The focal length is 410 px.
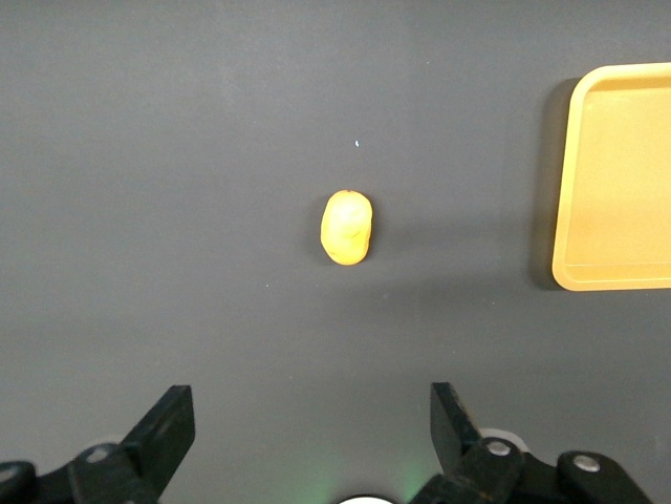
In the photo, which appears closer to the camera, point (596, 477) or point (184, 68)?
point (596, 477)

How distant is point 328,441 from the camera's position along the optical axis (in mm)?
628

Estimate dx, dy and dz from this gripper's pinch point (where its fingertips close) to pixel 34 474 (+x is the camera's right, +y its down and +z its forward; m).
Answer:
(-0.065, -0.009, -0.064)

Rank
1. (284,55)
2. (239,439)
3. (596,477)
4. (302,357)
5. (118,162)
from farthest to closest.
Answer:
(239,439)
(302,357)
(118,162)
(284,55)
(596,477)

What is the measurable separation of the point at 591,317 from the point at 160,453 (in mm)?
593

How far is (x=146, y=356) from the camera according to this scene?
1.940 ft

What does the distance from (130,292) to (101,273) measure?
46 millimetres

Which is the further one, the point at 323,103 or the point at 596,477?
the point at 323,103

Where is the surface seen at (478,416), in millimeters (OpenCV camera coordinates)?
(210, 240, 608)

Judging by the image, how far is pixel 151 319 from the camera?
22.58 inches

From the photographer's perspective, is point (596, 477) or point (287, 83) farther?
point (287, 83)

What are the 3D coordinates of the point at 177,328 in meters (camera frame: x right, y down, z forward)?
(-0.229, 0.102, 0.576)

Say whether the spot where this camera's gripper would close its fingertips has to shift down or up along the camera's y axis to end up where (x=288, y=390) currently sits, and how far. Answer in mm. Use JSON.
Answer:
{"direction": "down", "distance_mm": 136}

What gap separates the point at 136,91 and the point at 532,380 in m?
0.66

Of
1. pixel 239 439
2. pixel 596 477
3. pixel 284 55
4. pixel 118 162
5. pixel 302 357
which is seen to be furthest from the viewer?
pixel 239 439

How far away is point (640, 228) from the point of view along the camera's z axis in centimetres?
51.4

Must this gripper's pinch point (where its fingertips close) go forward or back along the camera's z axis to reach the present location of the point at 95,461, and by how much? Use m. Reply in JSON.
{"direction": "back", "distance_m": 0.063}

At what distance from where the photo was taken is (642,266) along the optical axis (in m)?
0.53

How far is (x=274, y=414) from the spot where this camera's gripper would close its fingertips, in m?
0.49

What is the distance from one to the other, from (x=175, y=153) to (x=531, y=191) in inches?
17.62

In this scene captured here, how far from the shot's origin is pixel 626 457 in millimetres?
624

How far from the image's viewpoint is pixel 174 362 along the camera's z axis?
0.59 meters

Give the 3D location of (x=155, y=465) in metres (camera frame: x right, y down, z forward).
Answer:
(-0.055, 0.062, 0.120)

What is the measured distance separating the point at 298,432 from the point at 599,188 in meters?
0.54

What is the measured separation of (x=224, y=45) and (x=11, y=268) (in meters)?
0.42

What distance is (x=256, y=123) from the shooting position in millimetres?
492

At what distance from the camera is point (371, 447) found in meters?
0.63
